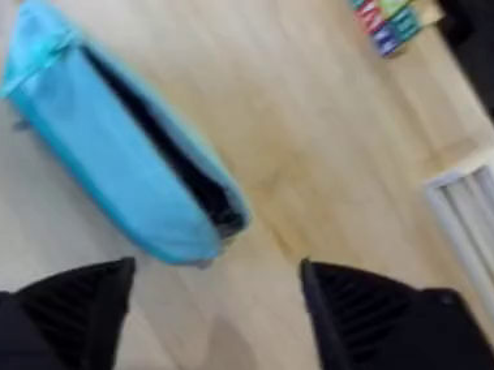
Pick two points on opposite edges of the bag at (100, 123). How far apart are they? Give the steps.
True size ≈ 22.4 cm
Opposite edges: (13, 37), (222, 245)
Apparent size = √((222 - 13)² + (245 - 37)²) = 295 px
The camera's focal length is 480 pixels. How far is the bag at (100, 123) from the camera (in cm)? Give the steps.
Distance = focal length · true size / apparent size = 480 · 22.4 / 295 = 36.4 cm
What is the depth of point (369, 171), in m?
0.486
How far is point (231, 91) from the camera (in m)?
0.454
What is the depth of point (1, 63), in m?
0.393
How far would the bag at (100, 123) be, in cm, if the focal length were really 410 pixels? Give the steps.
Distance = focal length · true size / apparent size = 410 · 22.4 / 295 = 31.1 cm
